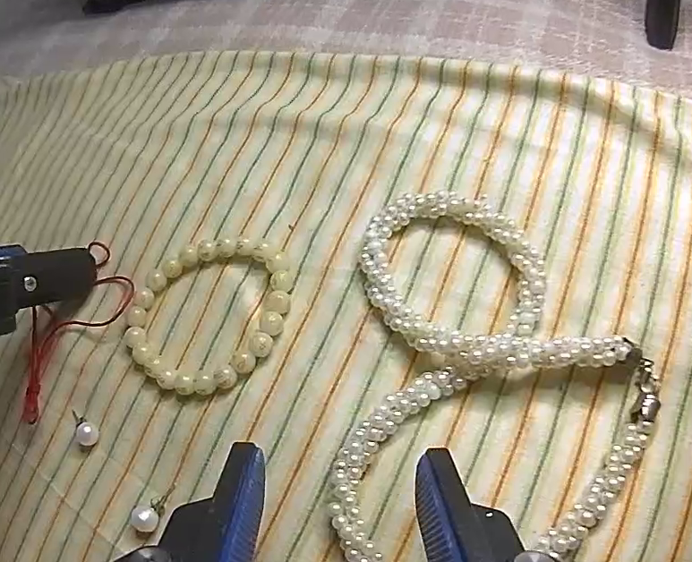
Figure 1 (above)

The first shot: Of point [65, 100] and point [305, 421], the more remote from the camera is point [65, 100].
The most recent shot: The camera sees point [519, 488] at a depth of 13.6 centimetres.
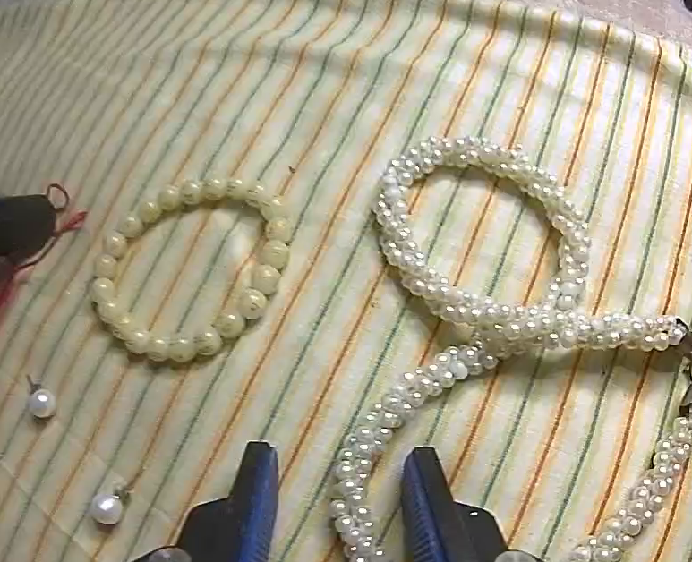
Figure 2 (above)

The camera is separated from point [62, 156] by 17.9 centimetres.
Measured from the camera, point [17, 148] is 18.6 centimetres away.
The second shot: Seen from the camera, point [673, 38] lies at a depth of 16.5 centimetres.
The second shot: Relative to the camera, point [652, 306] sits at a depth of 12.7 centimetres.
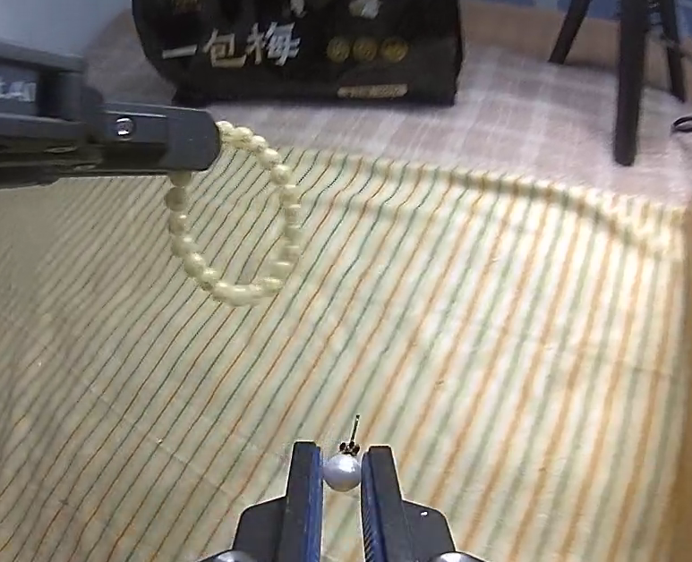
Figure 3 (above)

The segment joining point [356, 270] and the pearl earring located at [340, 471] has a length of 16.8 centimetres.
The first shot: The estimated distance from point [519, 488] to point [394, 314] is 6.2 centimetres.
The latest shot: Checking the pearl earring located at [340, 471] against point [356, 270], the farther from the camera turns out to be point [356, 270].
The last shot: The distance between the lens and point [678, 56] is 32.5 centimetres.
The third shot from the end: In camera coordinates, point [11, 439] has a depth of 17.7 centimetres.
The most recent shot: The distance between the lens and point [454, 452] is 20.8 centimetres.
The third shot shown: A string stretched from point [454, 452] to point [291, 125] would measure 25.2 centimetres.
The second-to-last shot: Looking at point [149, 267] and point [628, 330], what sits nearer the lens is point [628, 330].
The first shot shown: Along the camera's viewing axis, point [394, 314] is 16.4 centimetres out.
